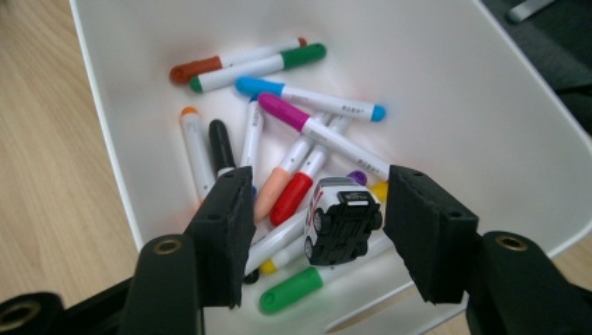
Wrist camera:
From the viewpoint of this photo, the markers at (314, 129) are 24.8 centimeters away.
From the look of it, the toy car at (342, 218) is 18.8 centimeters from the camera.
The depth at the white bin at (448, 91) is 19.4 centimeters.
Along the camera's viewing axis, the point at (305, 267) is 23.3 centimeters out.
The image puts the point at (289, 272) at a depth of 23.0 centimeters.
